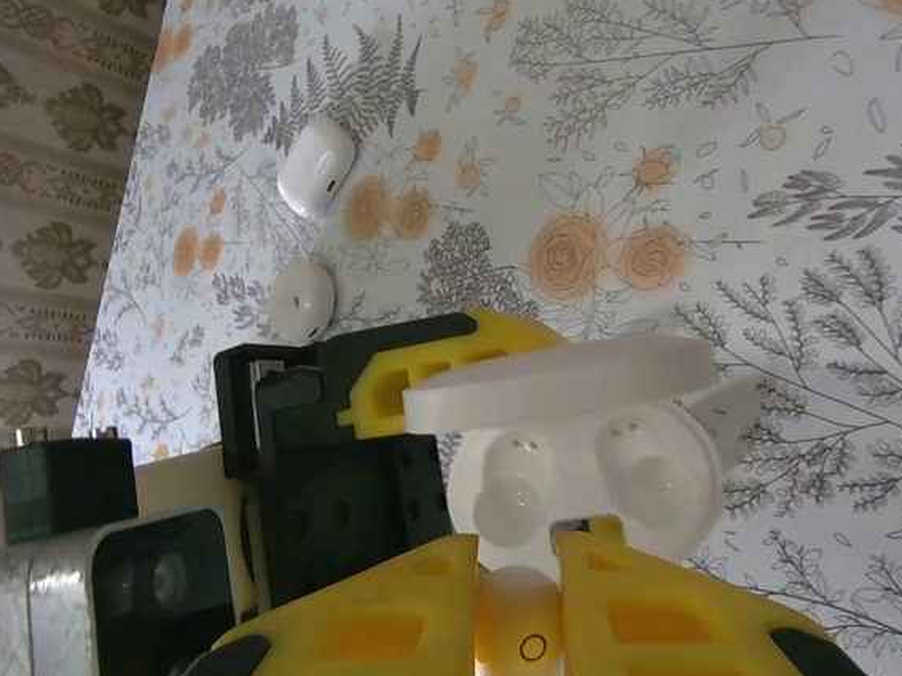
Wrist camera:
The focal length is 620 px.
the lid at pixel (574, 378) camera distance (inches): 4.1
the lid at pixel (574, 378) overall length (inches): 2.2
